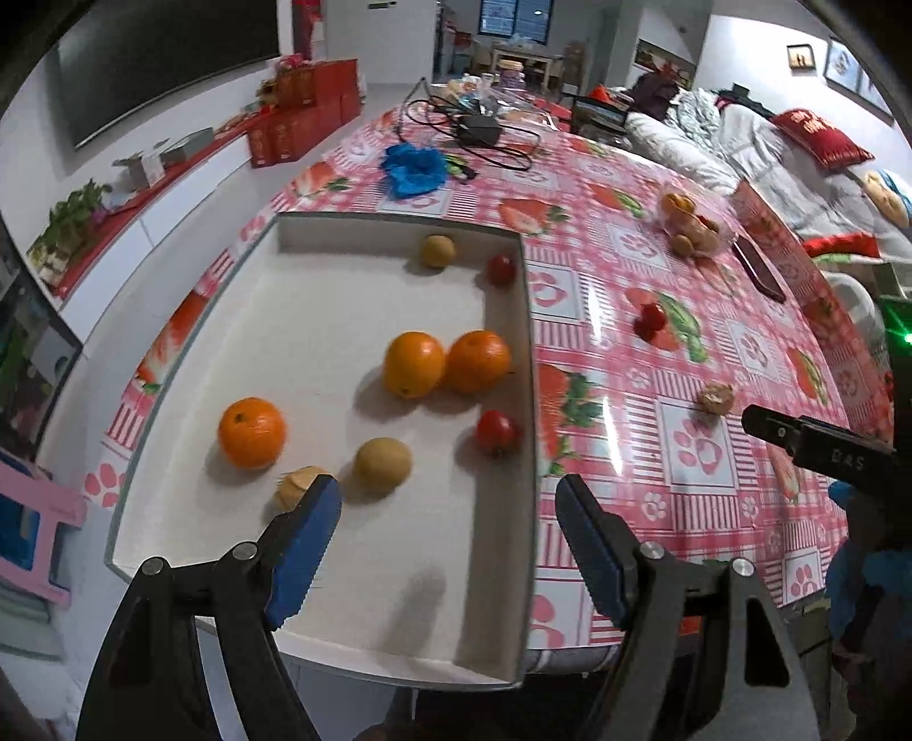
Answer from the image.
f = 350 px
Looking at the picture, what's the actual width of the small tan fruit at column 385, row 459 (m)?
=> roughly 0.025 m
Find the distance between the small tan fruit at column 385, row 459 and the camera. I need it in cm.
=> roughly 15.7 cm
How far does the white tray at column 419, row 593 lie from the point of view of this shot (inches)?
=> roughly 5.7 in
